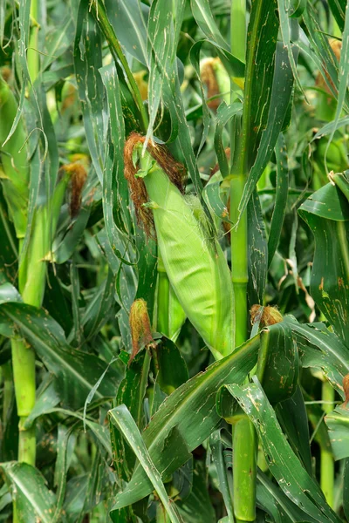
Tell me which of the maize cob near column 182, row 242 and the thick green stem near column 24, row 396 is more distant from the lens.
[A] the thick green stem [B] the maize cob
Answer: [A] the thick green stem
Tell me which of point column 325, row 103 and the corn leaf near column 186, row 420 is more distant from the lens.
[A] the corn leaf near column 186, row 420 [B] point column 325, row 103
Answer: [B] point column 325, row 103
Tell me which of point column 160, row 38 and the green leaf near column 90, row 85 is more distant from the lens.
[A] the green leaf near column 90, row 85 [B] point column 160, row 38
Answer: [A] the green leaf near column 90, row 85
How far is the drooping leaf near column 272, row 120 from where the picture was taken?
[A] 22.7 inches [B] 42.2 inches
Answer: [B] 42.2 inches
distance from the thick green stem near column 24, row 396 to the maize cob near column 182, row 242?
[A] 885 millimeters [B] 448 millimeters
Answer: [B] 448 millimeters
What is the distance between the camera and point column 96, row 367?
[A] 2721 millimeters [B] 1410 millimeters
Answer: [B] 1410 millimeters
